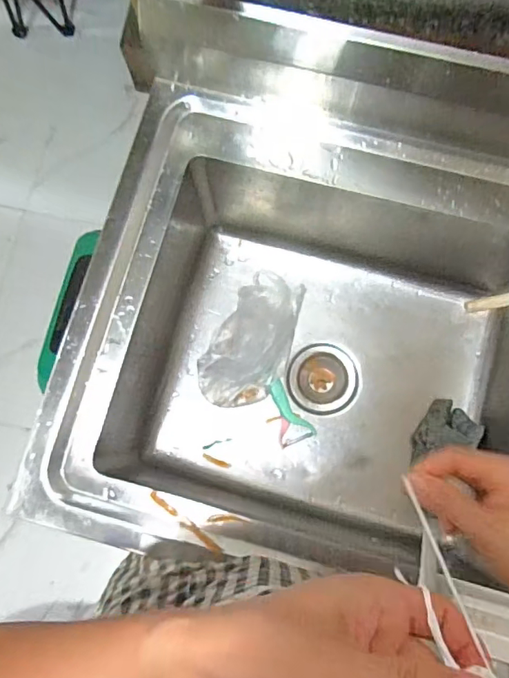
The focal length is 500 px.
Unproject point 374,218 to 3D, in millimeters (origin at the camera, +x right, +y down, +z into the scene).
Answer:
(163, -164, 681)

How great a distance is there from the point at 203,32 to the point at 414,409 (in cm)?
61.8

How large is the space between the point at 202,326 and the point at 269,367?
0.14m

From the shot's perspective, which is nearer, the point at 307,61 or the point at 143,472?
the point at 307,61

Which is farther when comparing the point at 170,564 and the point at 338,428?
the point at 338,428

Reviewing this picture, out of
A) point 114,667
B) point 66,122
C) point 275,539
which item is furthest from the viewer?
point 66,122

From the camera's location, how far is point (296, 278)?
0.85 metres

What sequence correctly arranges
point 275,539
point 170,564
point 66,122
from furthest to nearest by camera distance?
point 66,122, point 275,539, point 170,564

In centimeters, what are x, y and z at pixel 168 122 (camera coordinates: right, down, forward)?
(-10.9, -27.5, 63.9)

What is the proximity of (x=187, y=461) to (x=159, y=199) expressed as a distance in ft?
1.38

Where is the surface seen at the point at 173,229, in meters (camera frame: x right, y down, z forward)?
(-0.107, -0.144, 0.664)

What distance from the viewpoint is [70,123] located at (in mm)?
1480

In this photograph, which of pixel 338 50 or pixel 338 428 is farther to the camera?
pixel 338 428

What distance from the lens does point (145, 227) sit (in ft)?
2.06

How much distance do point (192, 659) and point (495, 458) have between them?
250mm

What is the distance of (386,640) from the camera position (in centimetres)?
23.4

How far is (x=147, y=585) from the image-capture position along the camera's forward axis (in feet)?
1.62

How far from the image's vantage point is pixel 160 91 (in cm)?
64.3

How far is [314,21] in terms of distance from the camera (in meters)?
0.54

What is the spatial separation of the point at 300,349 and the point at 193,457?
25.1 cm

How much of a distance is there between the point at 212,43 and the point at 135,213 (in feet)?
0.71

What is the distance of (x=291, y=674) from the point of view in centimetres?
21.1

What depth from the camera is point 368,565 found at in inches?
23.28
